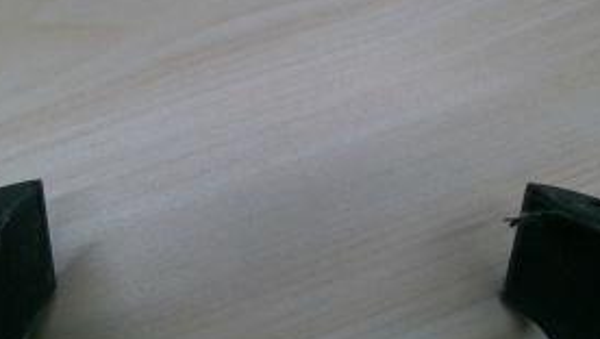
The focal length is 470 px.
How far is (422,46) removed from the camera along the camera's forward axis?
129 mm

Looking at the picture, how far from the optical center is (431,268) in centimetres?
10.3

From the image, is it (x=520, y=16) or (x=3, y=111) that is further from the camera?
(x=520, y=16)

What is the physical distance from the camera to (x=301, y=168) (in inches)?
4.30

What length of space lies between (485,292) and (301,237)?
0.04m

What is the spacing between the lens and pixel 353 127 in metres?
0.12

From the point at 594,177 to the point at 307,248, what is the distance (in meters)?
0.07

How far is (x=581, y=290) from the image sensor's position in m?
0.08

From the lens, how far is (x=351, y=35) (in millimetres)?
129

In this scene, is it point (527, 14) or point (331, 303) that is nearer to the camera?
point (331, 303)

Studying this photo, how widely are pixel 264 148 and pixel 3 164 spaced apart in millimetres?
61

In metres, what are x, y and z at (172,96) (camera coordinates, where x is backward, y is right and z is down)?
(-0.115, -0.032, -0.018)

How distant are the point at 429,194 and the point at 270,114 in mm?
41

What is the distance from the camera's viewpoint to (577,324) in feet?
0.26

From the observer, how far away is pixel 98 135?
0.354 ft

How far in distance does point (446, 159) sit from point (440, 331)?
3.9 centimetres

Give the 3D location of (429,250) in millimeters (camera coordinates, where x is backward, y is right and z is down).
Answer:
(-104, 27, 17)

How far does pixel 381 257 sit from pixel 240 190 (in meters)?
0.03

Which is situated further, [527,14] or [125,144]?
[527,14]

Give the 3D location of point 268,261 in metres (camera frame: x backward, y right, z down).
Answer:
(-0.099, -0.007, 0.019)

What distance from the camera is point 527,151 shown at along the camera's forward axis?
4.63 inches
